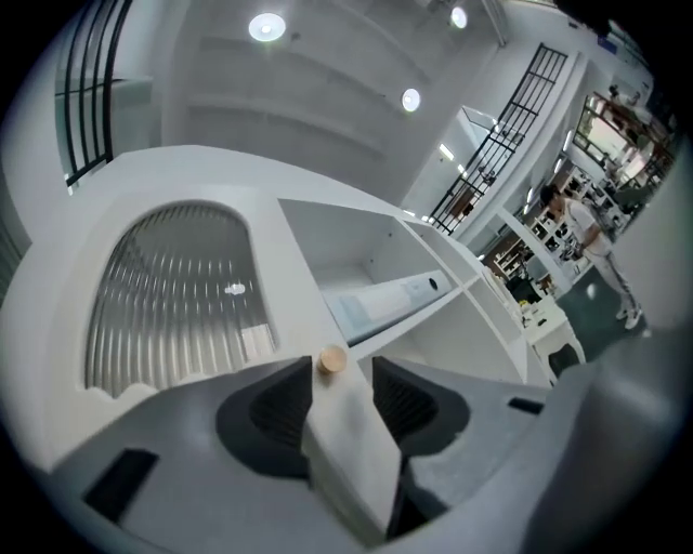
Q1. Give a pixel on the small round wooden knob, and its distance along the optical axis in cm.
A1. column 332, row 360, 12.2 centimetres

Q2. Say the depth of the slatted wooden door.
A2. There isn't a slatted wooden door in this view.

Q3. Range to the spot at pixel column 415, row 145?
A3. 382.9 centimetres

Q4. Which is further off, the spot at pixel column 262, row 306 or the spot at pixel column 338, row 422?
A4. The spot at pixel column 262, row 306

